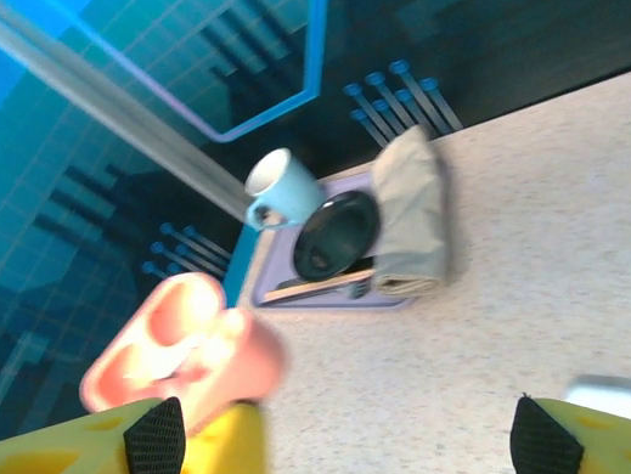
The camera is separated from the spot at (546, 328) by 41.6 cm.
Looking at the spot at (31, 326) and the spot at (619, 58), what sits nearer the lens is the spot at (619, 58).
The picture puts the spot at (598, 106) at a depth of 50.5 cm.
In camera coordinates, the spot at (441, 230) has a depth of 52.6 cm.
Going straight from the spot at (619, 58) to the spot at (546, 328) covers 31.4 cm.
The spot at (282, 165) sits 71.2 cm from the camera.
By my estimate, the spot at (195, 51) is 65.1 cm from the camera.
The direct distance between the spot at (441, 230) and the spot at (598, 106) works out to 21.8 cm.
